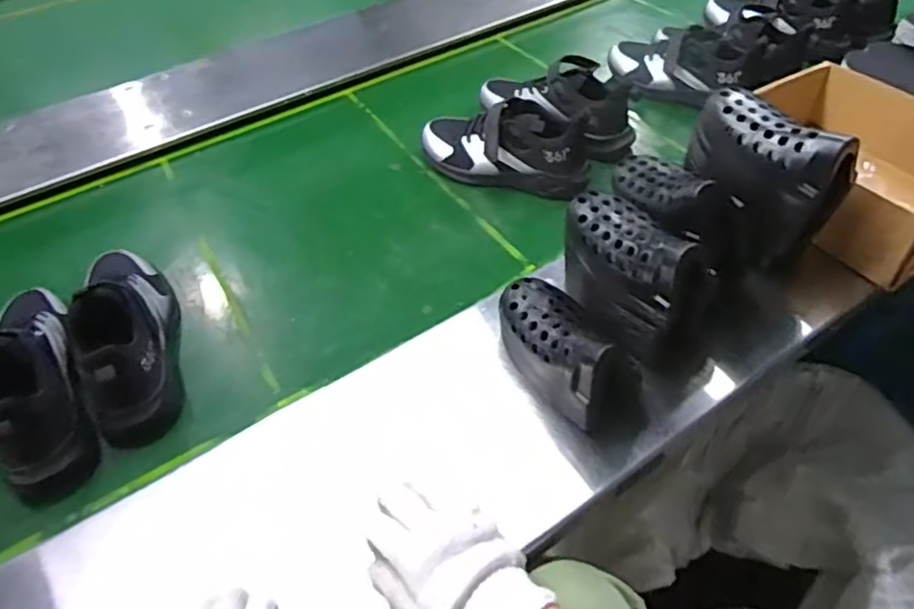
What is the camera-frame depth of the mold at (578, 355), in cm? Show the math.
Edges: (503, 289), (626, 414)
Actual size across the view ≈ 16.6 cm
Size in the image = sqrt((626 - 503)^2 + (414 - 289)^2) = 175 px
Focal length ≈ 630 px
Distance from the camera = focal length * actual size / size in the image = 630 * 16.6 / 175 = 59.8 cm
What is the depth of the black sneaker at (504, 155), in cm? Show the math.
Edges: (421, 130), (589, 160)
Actual size across the view ≈ 24.0 cm
Size in the image = sqrt((589 - 421)^2 + (160 - 130)^2) = 171 px
Distance from the camera = focal length * actual size / size in the image = 630 * 24.0 / 171 = 88.4 cm
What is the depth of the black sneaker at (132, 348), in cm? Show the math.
Edges: (110, 251), (148, 445)
Actual size across the view ≈ 21.4 cm
Size in the image = sqrt((148 - 110)^2 + (445 - 251)^2) = 198 px
Distance from the camera = focal length * actual size / size in the image = 630 * 21.4 / 198 = 68.1 cm
